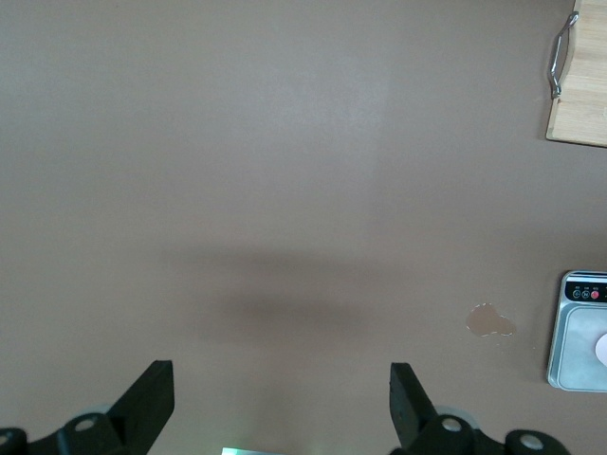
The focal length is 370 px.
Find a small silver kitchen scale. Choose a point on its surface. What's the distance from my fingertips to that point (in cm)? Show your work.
Where the fingertips would meet: at (283, 370), depth ~ 16.4 cm
Small silver kitchen scale: at (579, 353), depth ~ 58.0 cm
Forward = object depth - fingertip depth = 58.0 - 16.4 = 41.6 cm
Right of the fingertips ~ 44.4 cm
Down from the fingertips ~ 13.1 cm
Straight-line distance = sqrt(forward**2 + right**2 + down**2) = sqrt(41.6**2 + 44.4**2 + 13.1**2) = 62.2 cm
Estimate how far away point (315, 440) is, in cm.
65.1
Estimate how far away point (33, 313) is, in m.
0.613
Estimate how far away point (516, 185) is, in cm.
57.0
